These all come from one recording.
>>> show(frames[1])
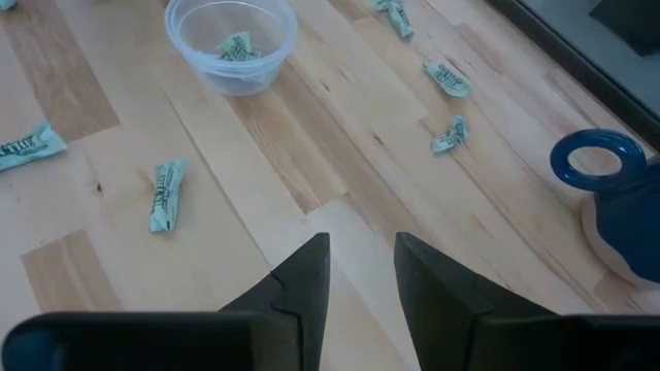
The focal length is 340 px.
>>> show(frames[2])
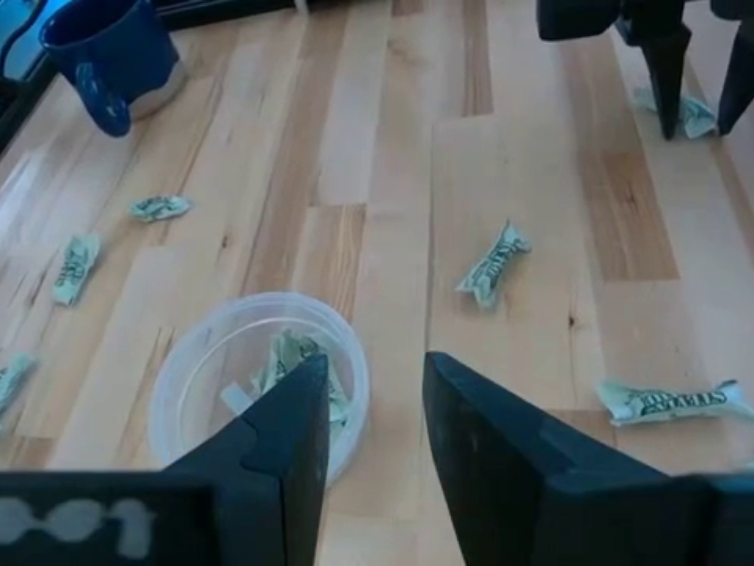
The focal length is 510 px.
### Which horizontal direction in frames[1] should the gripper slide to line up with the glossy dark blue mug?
right

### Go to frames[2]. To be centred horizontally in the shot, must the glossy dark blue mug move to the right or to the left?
right

